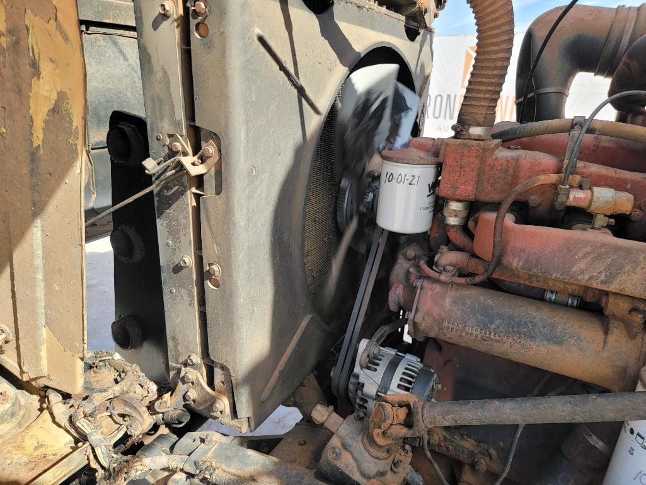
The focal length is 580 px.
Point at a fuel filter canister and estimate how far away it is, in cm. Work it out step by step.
Pixel: (407, 192)
Edge pixels: (403, 233), (411, 148)
Apparent size = √((411 − 403)² + (233 − 148)²) = 85 px
True size ≈ 17.6 cm
Depth = focal length × true size ÷ apparent size = 580 × 17.6 ÷ 85 = 120.1 cm
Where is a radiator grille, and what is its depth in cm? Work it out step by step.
Pixel: (325, 221)
Edge pixels: (323, 318), (340, 91)
Apparent size = √((340 − 323)² + (318 − 91)²) = 228 px
True size ≈ 50.8 cm
Depth = focal length × true size ÷ apparent size = 580 × 50.8 ÷ 228 = 129.2 cm
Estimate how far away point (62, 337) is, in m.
1.11
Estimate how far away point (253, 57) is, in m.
0.95
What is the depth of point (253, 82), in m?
0.96
